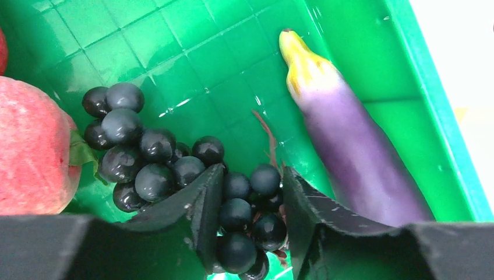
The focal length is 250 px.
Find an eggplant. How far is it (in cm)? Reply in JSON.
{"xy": [349, 145], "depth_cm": 13.9}
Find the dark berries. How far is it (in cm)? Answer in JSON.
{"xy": [152, 167], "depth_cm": 11.8}
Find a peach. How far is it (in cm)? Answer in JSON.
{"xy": [28, 145], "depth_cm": 9.6}
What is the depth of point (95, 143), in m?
0.120
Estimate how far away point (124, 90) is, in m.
0.124
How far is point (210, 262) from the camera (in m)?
0.099
